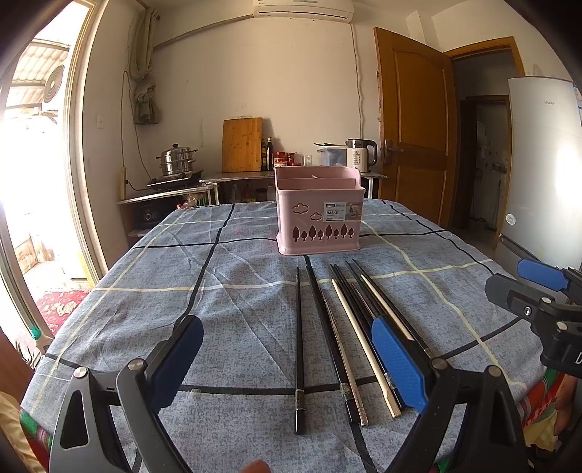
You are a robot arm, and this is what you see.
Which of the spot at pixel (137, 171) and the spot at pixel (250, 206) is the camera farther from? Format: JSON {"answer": "spot at pixel (137, 171)"}
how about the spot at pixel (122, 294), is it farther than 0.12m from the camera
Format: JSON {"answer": true}
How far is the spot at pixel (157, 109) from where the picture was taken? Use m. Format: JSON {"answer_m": 1.34}
